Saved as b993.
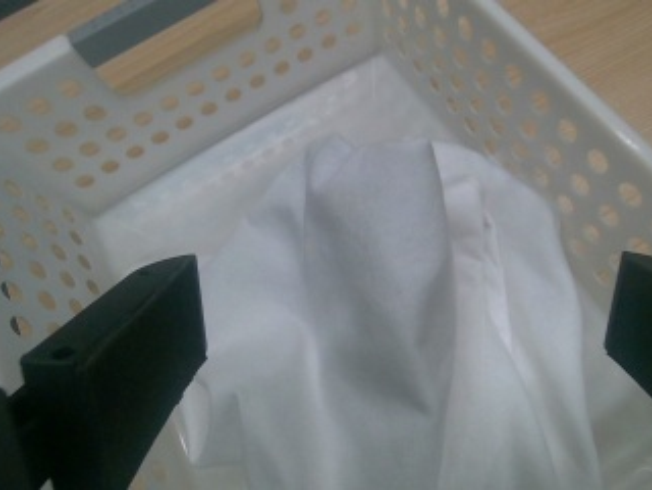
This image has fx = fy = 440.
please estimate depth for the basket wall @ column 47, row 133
210 millimeters.
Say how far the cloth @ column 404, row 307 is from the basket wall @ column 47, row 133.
184 millimeters.
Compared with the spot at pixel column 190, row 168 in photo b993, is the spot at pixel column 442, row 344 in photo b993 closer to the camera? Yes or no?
Yes.
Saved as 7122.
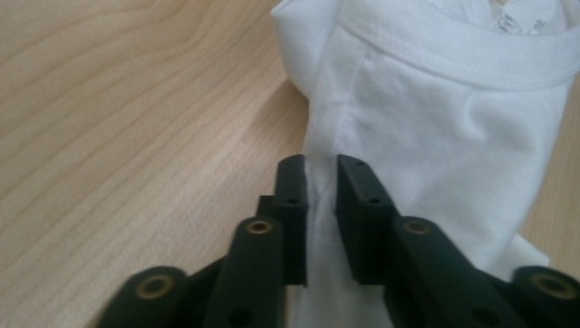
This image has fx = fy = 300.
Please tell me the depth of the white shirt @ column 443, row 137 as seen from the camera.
116 millimeters.
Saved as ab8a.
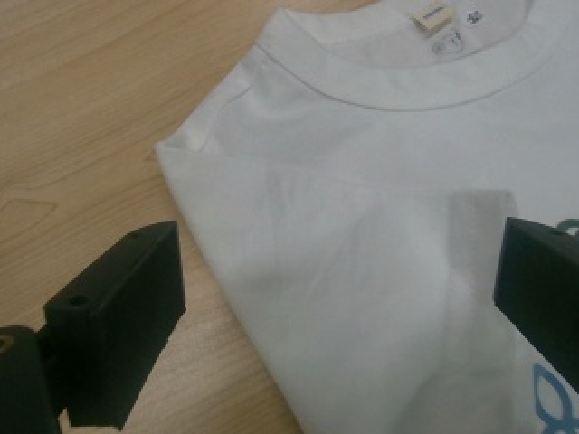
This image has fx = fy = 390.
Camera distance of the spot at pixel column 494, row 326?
129 millimeters.
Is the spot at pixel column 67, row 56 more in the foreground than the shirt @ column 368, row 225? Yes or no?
No.
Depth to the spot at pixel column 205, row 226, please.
146 millimeters.
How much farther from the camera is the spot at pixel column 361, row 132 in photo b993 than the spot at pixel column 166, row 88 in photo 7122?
125 millimeters.
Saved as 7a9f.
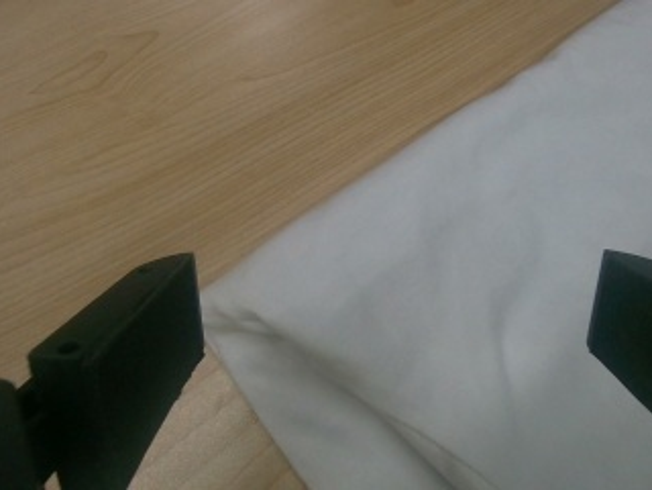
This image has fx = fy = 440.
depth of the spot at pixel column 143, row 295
75 millimeters.
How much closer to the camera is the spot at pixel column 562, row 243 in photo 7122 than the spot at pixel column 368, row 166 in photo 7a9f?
52 millimeters.
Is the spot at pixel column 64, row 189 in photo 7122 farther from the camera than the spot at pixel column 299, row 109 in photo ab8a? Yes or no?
No.
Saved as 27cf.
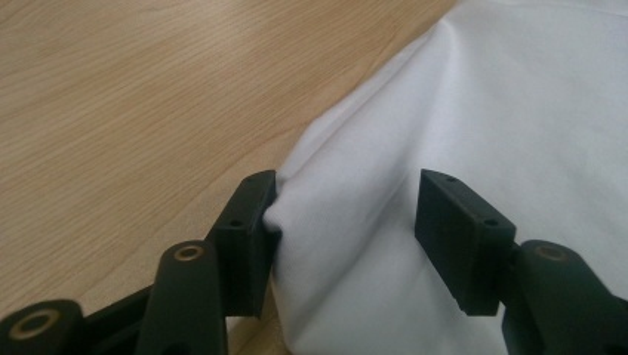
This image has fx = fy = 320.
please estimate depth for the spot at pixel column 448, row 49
149 millimeters.
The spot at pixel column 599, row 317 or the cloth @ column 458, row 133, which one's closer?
The spot at pixel column 599, row 317.
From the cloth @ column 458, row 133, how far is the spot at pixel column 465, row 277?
68 millimeters.
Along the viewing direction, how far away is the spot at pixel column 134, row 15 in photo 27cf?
156 millimeters.
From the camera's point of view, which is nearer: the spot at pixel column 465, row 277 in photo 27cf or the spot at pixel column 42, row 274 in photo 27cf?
The spot at pixel column 465, row 277 in photo 27cf.
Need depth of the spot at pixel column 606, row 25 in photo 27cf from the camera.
167 millimeters.
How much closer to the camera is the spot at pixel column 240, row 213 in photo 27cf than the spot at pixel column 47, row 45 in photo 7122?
37 millimeters.
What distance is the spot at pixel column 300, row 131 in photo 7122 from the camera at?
117 millimeters.
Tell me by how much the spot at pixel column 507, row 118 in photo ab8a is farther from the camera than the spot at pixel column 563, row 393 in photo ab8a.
35 millimeters.
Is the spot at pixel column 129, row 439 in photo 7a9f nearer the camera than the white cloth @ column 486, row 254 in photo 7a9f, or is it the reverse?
The spot at pixel column 129, row 439 in photo 7a9f.
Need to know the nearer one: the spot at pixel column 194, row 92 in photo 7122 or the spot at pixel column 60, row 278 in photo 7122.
The spot at pixel column 60, row 278 in photo 7122.
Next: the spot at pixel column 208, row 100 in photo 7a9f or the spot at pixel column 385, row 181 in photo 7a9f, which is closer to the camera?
The spot at pixel column 385, row 181 in photo 7a9f.
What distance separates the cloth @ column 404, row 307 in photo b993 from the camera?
131 millimeters.
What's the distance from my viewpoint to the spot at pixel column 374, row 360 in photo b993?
138 millimeters.
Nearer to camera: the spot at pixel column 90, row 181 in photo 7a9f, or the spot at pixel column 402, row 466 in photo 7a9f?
The spot at pixel column 402, row 466 in photo 7a9f.
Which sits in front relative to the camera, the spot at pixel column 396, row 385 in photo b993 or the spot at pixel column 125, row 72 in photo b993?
The spot at pixel column 396, row 385 in photo b993.
